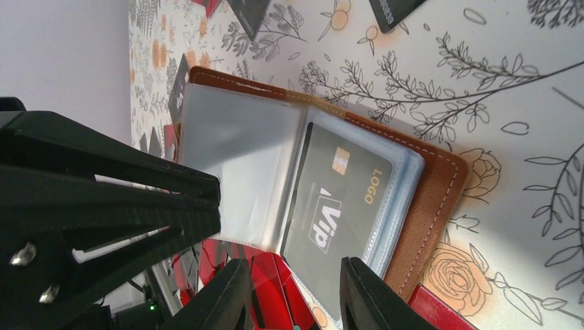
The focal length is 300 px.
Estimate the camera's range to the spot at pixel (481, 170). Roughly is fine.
98mm.

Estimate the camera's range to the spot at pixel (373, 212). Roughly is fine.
121mm.

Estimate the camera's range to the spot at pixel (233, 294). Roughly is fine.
73mm.

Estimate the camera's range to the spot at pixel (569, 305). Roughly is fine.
83mm.

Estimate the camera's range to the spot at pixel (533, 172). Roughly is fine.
87mm.

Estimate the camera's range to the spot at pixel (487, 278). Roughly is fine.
99mm.

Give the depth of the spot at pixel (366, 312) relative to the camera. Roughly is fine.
67mm.

